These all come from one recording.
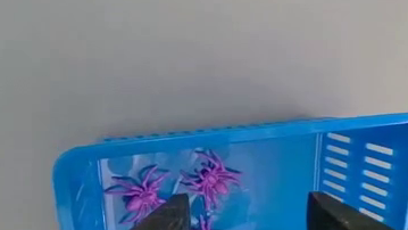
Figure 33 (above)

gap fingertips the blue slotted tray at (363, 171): 105 mm.
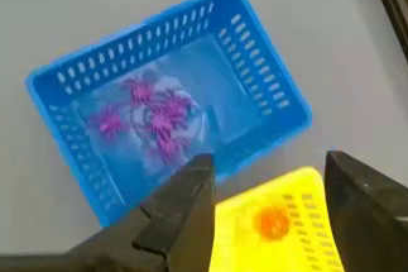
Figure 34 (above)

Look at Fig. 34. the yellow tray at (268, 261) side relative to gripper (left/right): Right.
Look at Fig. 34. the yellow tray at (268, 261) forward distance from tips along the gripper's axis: 152 mm.
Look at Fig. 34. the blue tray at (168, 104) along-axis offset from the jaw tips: 196 mm.
